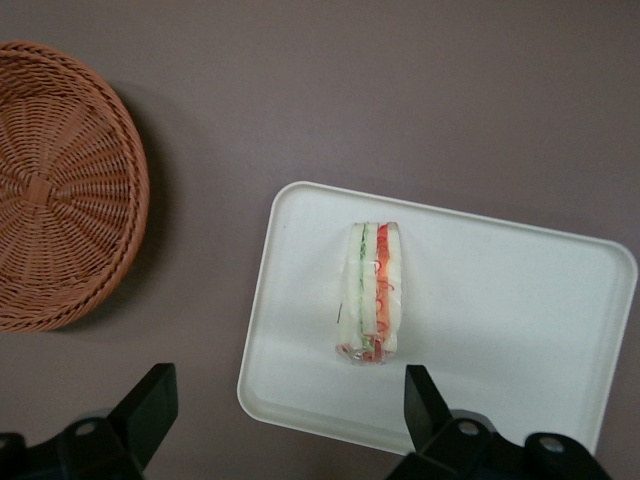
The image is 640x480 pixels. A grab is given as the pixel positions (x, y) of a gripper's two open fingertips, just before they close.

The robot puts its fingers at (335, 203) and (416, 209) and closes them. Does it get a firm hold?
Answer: No

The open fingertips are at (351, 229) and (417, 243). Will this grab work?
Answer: No

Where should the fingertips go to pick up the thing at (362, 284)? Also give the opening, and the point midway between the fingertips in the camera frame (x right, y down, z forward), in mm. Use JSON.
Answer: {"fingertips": [[335, 303], [409, 319]], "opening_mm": 68, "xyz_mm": [45, 59, 349]}

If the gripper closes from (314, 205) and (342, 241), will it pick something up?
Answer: No

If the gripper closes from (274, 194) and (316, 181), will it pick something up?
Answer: No

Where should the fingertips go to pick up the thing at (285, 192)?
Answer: [[288, 176], [299, 199]]

